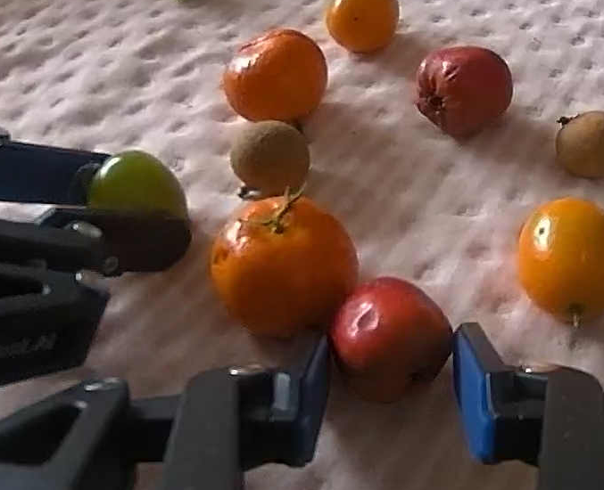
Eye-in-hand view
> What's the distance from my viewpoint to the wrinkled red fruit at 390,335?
In this image, the depth of the wrinkled red fruit at 390,335 is roughly 13.9 centimetres.
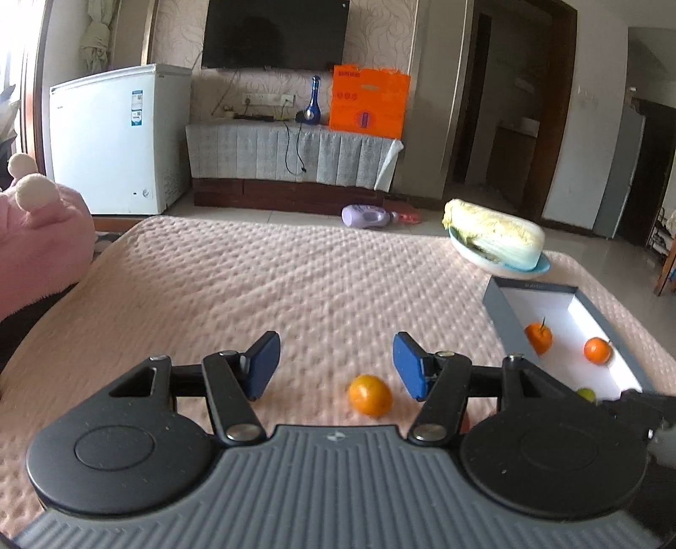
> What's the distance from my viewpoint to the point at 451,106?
In this image, the depth of the point at 451,106 is roughly 191.5 centimetres.
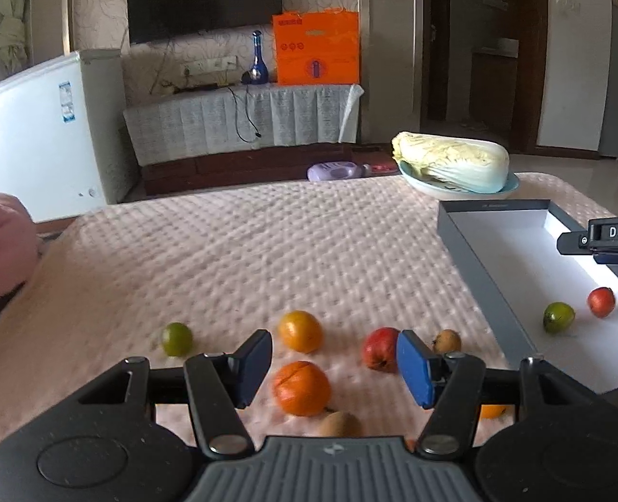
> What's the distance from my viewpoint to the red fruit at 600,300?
In this image, the depth of the red fruit at 600,300 is roughly 25.7 centimetres.
